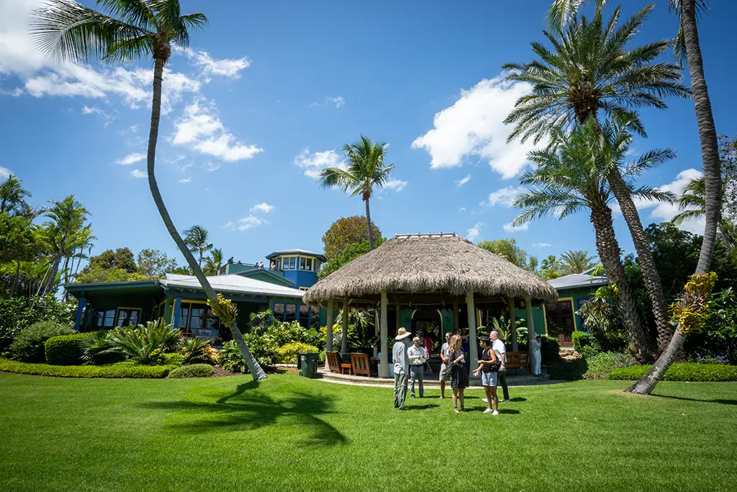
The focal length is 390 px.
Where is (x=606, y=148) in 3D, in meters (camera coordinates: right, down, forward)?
(9.04, -3.69, 14.86)

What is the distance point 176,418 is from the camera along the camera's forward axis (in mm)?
7477

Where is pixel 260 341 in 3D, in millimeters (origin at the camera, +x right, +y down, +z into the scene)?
(-4287, 3788, 15477)

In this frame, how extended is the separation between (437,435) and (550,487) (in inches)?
89.5

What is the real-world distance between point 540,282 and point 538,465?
10407 mm

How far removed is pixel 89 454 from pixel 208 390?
5373mm

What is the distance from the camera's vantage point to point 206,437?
248 inches

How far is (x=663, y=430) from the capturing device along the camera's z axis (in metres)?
6.33

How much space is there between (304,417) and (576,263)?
5234 cm

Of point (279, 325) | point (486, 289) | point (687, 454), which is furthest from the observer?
point (279, 325)

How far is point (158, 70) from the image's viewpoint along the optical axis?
1154cm

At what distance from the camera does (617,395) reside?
9.15 meters

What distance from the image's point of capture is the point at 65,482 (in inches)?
175

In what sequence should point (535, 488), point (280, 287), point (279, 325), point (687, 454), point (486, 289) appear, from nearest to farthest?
point (535, 488) → point (687, 454) → point (486, 289) → point (279, 325) → point (280, 287)

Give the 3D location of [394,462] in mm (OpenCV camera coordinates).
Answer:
(341, 2879, 5215)

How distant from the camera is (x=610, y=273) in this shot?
598 inches

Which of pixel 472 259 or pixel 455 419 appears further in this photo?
pixel 472 259

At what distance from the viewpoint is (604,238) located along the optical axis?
15.5 m

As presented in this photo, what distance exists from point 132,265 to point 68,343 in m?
37.0

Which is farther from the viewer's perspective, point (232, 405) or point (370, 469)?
point (232, 405)

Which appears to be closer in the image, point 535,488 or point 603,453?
point 535,488

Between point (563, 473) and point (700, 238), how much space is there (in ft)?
53.0

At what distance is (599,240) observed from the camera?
15.7 metres
